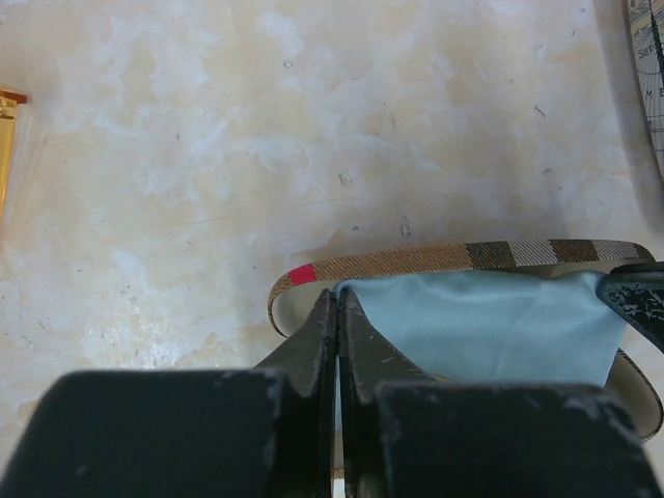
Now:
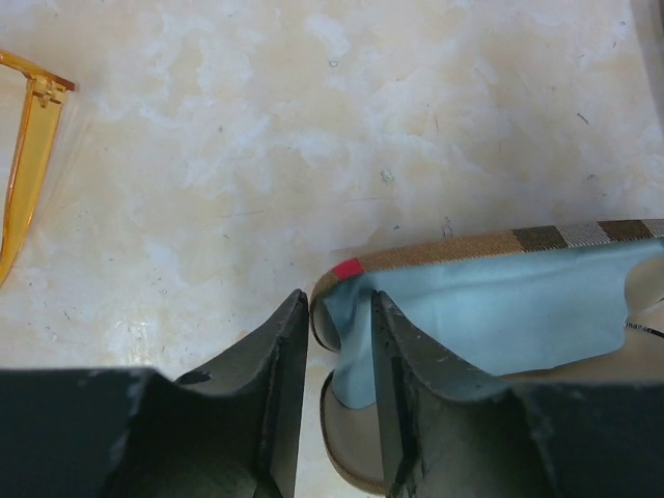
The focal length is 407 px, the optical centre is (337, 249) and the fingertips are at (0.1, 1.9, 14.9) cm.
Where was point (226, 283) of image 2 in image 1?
[193, 288]
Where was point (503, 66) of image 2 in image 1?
[461, 60]
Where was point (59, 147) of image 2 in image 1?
[18, 161]
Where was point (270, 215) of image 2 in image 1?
[231, 221]
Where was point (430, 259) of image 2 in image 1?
[381, 271]
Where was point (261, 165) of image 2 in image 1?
[221, 171]
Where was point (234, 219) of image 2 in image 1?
[197, 226]
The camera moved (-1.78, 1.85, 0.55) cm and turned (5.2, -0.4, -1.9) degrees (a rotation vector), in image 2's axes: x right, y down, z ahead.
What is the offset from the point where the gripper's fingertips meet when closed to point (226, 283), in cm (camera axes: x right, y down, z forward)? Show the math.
Match in image 1: (193, 288)
Lens distortion: small
Corrected for the turn = (193, 288) rotated by (-5.2, 0.4, 1.9) degrees = (193, 321)
Parallax in y = 321 − 283 = 38 px
Pixels from centre = 321 − 249 = 72 px
Depth = (focal length × move down − pixels from centre × move ahead) / parallax = (407 × 1.85 − 72 × 0.55) / 38 = (752.95 − 39.6) / 38 = 713.35 / 38 = 18.8 cm
Right of the camera = (x − centre x) × depth / focal length = (226 − 337) × 18.8 / 407 = -5.1 cm
Down from the camera = (y − centre y) × depth / focal length = (283 − 249) × 18.8 / 407 = 1.6 cm
From the fingertips = (right, down, depth) − fingertips = (-5.1, 1.6, 18.8) − (0.1, 1.9, 14.9) = (-5.2, -0.3, 3.9) cm
Between the fingers? no
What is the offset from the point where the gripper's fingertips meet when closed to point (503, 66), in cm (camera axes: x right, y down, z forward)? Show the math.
Match in image 1: (461, 60)
Lens distortion: small
Corrected for the turn = (461, 60) rotated by (-5.2, 0.4, 1.9) degrees = (465, 107)
Parallax in y = 107 − 66 = 41 px
Pixels from centre = 107 − 249 = -142 px
Depth = (focal length × move down − pixels from centre × move ahead) / parallax = (407 × 1.85 − (-142) × 0.55) / 41 = (752.95 − (-78.1)) / 41 = 831.05 / 41 = 20.3 cm
Right of the camera = (x − centre x) × depth / focal length = (503 − 337) × 20.3 / 407 = 8.3 cm
Down from the camera = (y − centre y) × depth / focal length = (66 − 249) × 20.3 / 407 = -9.1 cm
From the fingertips = (right, down, depth) − fingertips = (8.3, -9.1, 20.3) − (0.1, 1.9, 14.9) = (8.2, -11.0, 5.4) cm
Between the fingers? no
